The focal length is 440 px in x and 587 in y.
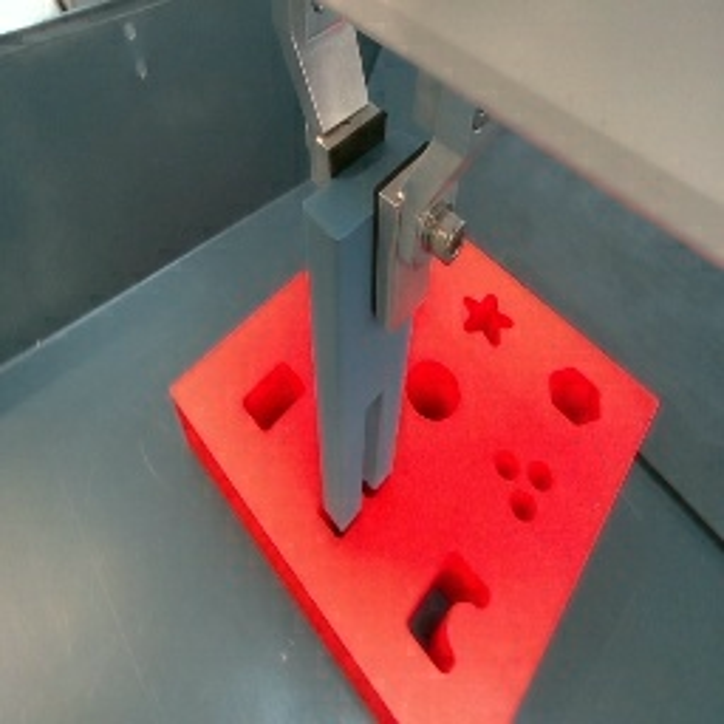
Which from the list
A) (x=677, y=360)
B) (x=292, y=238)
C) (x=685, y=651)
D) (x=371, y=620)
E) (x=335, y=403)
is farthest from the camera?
(x=292, y=238)

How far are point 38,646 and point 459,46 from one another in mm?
311

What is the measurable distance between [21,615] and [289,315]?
0.688 feet

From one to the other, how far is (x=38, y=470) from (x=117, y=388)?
64 millimetres

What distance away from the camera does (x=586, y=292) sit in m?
0.345

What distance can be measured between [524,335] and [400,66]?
249mm

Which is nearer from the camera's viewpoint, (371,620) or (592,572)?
(371,620)

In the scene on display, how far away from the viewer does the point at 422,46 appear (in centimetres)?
7.8

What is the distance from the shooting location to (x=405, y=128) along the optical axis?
1.413 feet

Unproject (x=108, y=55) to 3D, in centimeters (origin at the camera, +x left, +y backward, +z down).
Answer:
(17.3, -30.9, -16.3)

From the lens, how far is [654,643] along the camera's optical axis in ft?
0.893

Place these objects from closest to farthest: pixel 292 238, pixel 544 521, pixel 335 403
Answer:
pixel 335 403 → pixel 544 521 → pixel 292 238

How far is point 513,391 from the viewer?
291 mm

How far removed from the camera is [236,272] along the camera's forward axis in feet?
1.283

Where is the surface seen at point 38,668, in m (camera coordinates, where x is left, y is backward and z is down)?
(0.177, -0.245, 0.129)

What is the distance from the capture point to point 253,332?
0.299 metres

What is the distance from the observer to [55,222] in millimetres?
322

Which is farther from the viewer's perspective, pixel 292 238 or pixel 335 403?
pixel 292 238

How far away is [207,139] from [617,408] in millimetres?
352

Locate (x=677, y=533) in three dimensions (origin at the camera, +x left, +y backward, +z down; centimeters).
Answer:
(-22.7, -30.6, 9.0)

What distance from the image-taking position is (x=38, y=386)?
32.8cm

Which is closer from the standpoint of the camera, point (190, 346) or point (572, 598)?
point (572, 598)

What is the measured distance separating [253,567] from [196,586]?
1.37 inches
